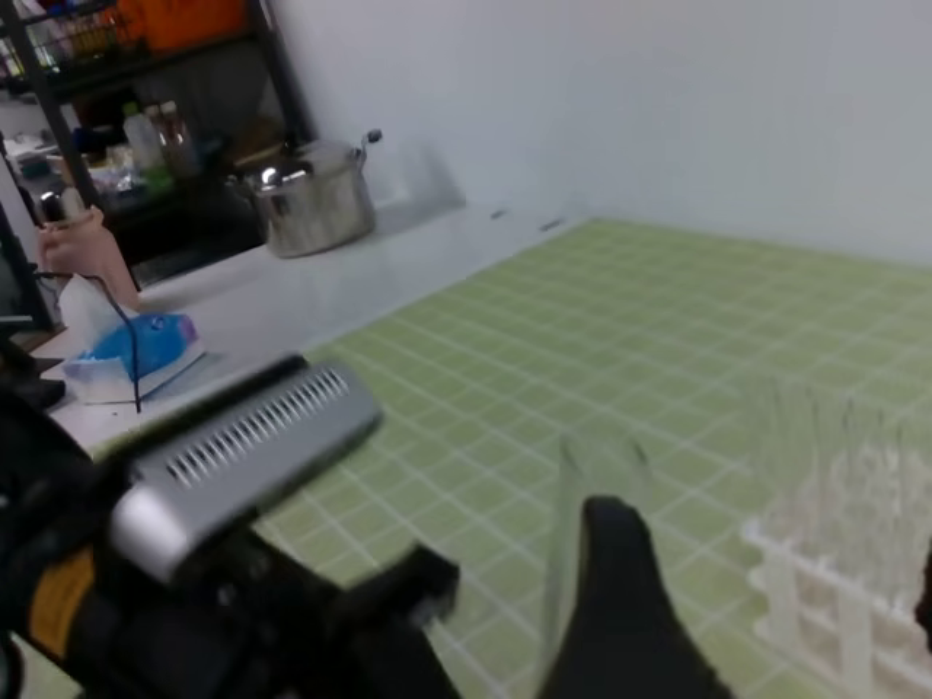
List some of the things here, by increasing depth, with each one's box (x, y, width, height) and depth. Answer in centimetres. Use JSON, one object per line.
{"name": "white test tube rack", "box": [741, 518, 191, 181], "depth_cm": 42.4}
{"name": "blue tissue pack", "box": [64, 313, 140, 90], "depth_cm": 112.0}
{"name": "pink bottle", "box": [38, 207, 102, 103], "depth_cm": 138.9}
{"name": "stainless steel pot", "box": [242, 131, 140, 127], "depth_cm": 146.3}
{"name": "black metal shelf", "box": [48, 29, 208, 74], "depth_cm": 186.1}
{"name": "clear plastic bottle", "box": [124, 103, 49, 88], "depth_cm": 197.9}

